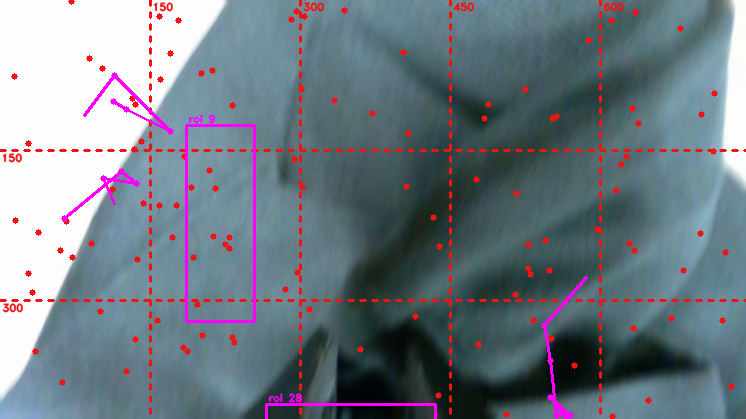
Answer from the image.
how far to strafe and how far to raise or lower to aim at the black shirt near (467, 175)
2.3 cm to the right; 4.1 cm up

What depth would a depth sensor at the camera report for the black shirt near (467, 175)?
8.9 cm

